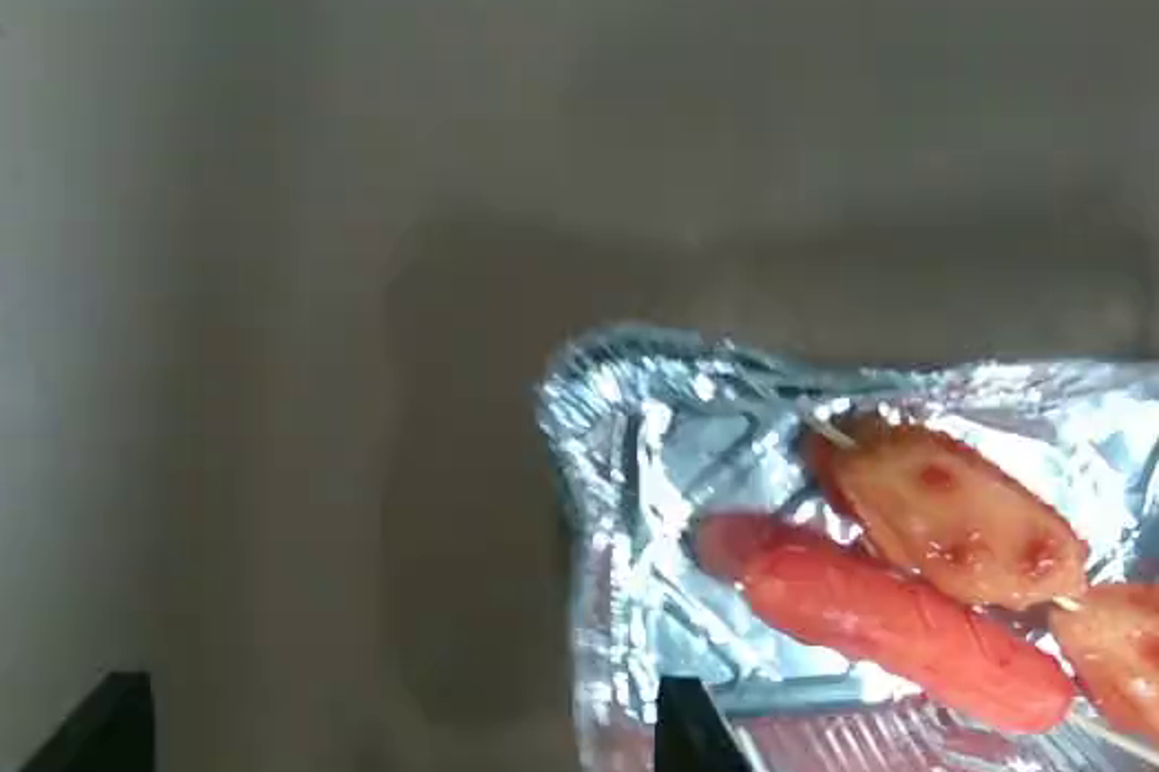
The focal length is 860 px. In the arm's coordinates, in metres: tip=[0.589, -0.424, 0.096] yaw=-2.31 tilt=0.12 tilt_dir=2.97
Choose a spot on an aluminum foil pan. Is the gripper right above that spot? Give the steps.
Aluminum foil pan: at (669, 425)
Where the gripper would land: (409, 507)
Offset right in the picture ≈ 0.073 m
Offset up in the picture ≈ 0.025 m
Picture right, in the arm's axes = (cos(yaw), sin(yaw)) = (cos(-2.31), sin(-2.31)) = (-0.674, -0.739)
Picture up, in the arm's axes = (-sin(yaw), cos(yaw)) = (0.739, -0.674)
Move = offset right · picture right + offset up · picture up = 0.073 · (-0.674, -0.739) + 0.025 · (0.739, -0.674) = (-0.031, -0.071) m
Target = tip + move = (0.589, -0.424) + (-0.031, -0.071) = (0.558, -0.495) m
Distance to move = √((-0.031)² + (-0.071)²) = 0.077 m
Lined up (within 0.02 m)? 0.077 ≥ 0.02, so no
